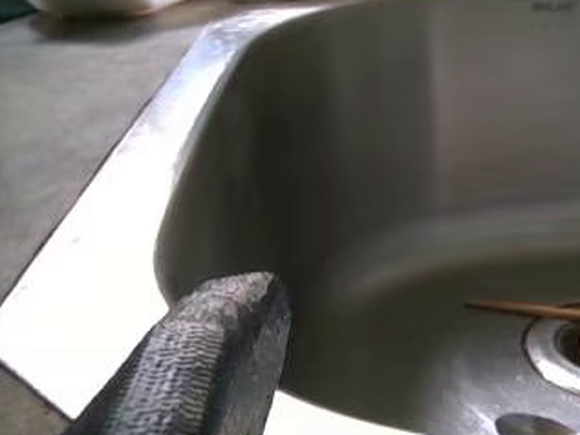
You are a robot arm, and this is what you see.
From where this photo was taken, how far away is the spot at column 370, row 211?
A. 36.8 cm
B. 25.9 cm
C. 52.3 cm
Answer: C
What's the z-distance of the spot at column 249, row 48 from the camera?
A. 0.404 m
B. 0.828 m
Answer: A
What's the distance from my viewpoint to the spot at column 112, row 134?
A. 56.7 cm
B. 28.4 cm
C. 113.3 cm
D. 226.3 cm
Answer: B
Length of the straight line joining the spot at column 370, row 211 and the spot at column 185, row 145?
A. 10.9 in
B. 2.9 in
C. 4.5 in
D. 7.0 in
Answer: A
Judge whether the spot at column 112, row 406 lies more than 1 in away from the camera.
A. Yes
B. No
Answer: A
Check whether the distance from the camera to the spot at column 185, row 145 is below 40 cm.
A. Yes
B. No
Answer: A
